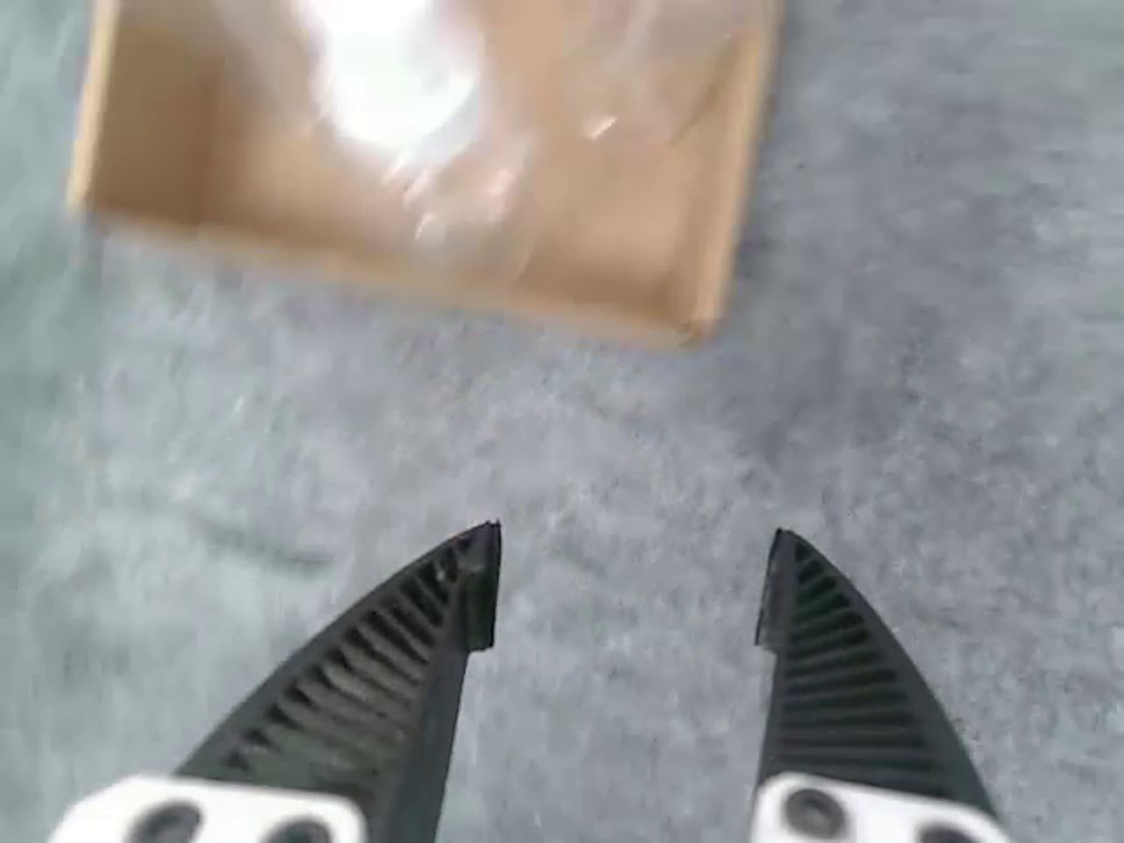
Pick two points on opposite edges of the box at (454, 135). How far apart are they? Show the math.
Physical size ~ 17.1 cm
Opposite edges: (84, 86), (751, 175)
Size in pixels = sqrt((751 - 84)**2 + (175 - 86)**2) = 673 px
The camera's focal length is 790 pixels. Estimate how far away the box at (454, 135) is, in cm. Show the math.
Distance = focal length * physical size / size in pixels = 790 * 17.1 / 673 = 20.1 cm
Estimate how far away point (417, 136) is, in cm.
24.2
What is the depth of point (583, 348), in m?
0.236
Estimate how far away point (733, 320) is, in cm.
23.7
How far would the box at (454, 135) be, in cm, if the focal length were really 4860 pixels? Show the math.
Distance = focal length * physical size / size in pixels = 4860 * 17.1 / 673 = 123.5 cm
